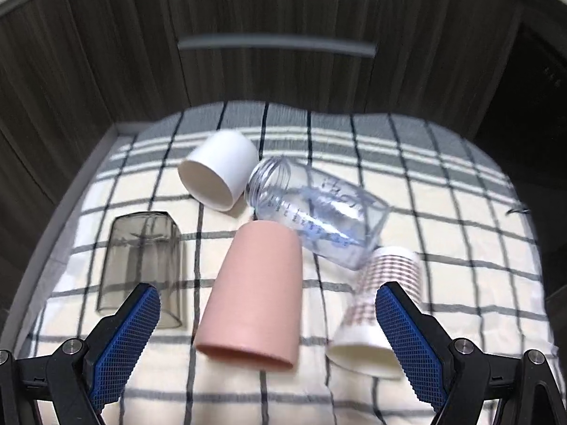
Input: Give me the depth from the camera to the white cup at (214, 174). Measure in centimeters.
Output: 26.5cm
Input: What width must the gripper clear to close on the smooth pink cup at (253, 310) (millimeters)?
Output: 65mm
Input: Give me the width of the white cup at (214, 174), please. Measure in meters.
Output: 0.085m
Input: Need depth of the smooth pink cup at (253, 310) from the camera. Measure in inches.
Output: 7.1in
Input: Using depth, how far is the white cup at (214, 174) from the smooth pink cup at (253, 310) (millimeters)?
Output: 135mm
